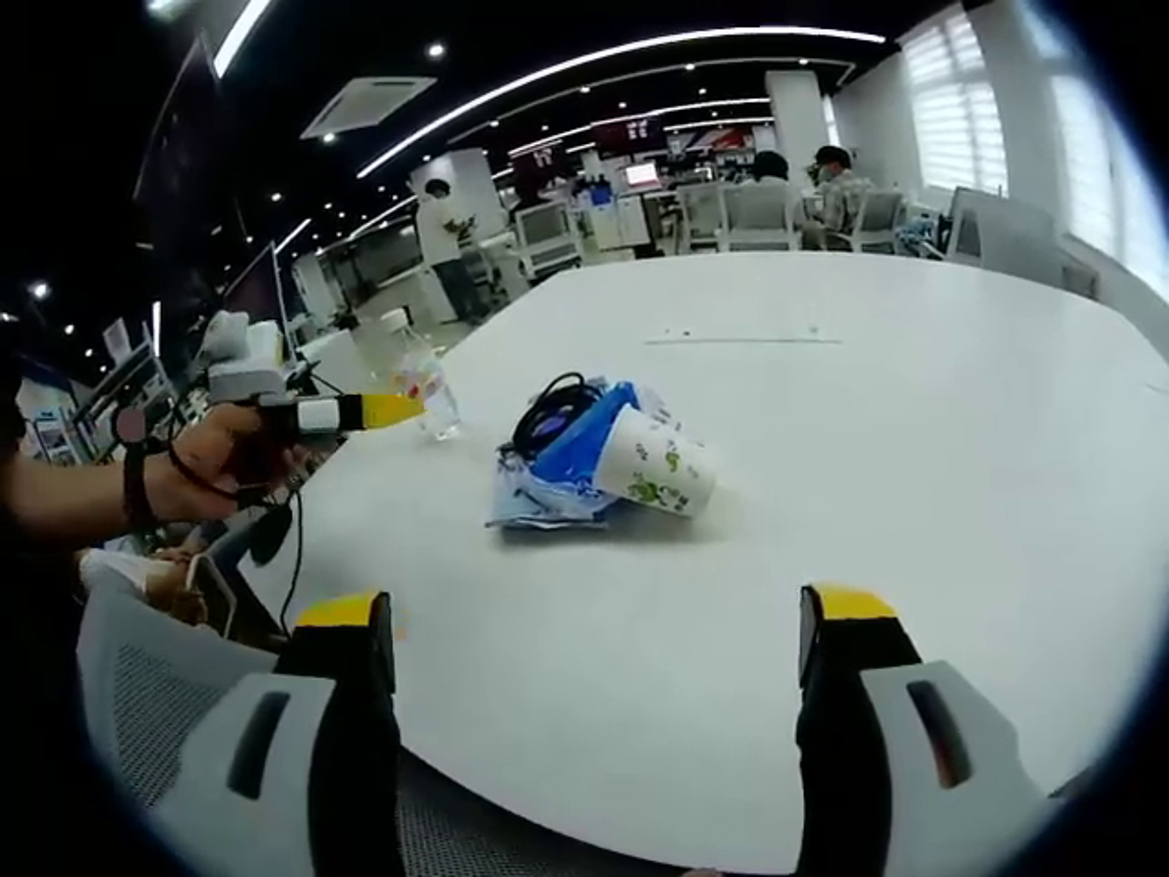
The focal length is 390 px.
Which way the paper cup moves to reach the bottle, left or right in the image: left.
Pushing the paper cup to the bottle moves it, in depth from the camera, farther
